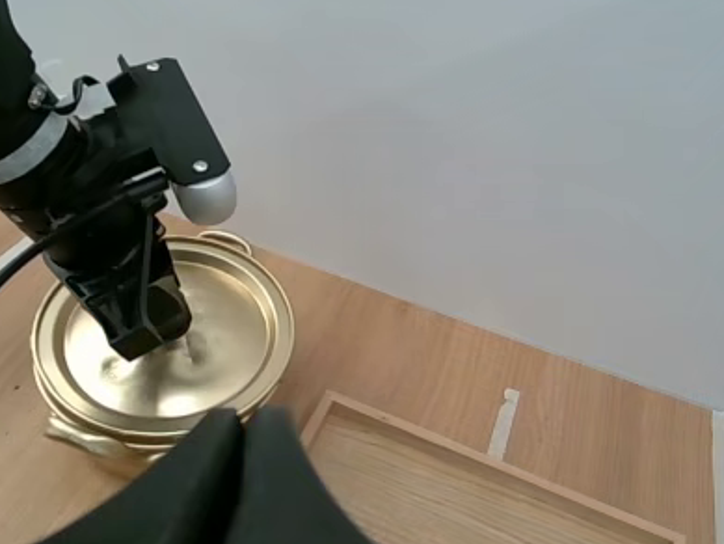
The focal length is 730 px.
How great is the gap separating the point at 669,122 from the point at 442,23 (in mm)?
163

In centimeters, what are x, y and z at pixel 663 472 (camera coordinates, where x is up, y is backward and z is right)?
(-14.8, -55.1, 22.3)

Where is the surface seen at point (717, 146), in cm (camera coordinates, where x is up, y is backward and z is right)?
(8.2, -47.6, 23.1)

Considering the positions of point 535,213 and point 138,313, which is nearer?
point 138,313

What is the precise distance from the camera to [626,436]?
1.871 feet

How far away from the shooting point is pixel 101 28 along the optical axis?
594 millimetres

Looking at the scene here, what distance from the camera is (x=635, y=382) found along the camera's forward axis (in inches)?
24.24

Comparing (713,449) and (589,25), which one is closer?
(589,25)

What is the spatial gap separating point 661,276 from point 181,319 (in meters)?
0.351

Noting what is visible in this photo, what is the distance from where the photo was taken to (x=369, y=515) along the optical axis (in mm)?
481

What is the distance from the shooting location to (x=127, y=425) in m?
0.430

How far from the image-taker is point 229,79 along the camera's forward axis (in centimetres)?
58.0

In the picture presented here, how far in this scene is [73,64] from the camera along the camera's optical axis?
63.0cm

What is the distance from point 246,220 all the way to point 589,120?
31.9 cm

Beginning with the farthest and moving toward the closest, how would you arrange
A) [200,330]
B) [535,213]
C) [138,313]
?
[535,213] → [200,330] → [138,313]

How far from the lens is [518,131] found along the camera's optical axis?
519 millimetres

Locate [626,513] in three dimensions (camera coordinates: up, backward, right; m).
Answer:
(-0.168, -0.518, 0.184)

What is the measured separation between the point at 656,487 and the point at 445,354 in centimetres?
18.3

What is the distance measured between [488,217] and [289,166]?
17.3cm

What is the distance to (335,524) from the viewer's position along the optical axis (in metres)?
0.080

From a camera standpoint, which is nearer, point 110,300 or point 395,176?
point 110,300

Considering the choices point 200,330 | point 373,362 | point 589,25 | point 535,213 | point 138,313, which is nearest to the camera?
point 138,313

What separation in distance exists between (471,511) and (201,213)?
11.07 inches
